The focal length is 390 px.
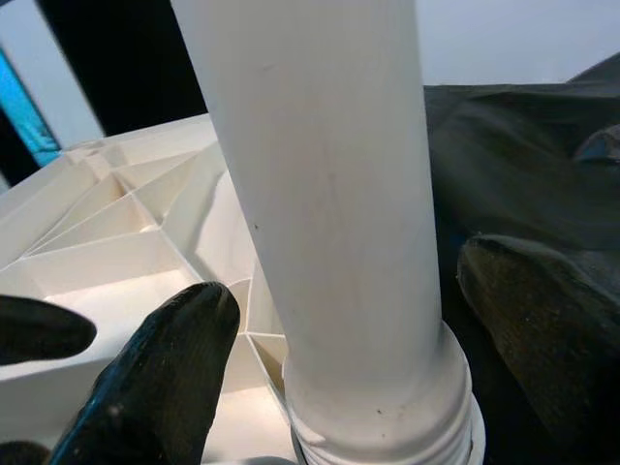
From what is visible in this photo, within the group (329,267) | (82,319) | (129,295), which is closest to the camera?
(329,267)

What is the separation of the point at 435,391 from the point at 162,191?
36.0cm

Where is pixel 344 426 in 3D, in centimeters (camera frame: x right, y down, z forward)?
(0.8, 4.5, 8.8)

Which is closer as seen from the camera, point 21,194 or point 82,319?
point 82,319

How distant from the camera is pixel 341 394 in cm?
8.8

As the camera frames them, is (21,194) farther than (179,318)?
Yes

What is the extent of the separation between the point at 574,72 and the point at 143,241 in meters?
0.498

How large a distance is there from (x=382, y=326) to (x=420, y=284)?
0.012 metres

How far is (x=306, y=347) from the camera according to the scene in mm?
87

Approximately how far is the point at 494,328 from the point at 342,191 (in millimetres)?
51

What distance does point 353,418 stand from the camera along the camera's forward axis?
8.7 cm

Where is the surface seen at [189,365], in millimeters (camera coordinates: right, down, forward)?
(-23, 26, 73)

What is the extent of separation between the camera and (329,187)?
0.201 ft

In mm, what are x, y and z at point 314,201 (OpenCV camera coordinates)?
(1, -4, 63)

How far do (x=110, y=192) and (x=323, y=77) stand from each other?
1.329ft

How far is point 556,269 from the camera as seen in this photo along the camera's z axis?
0.071m

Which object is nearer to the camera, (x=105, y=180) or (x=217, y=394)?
(x=217, y=394)

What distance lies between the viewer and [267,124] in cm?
6.4

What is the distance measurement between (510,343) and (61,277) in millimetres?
282

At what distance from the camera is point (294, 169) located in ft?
0.210

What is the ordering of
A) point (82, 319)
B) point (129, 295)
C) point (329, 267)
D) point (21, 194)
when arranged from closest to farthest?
point (329, 267), point (82, 319), point (129, 295), point (21, 194)

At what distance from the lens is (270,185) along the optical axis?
0.068m

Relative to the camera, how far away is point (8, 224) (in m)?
0.338
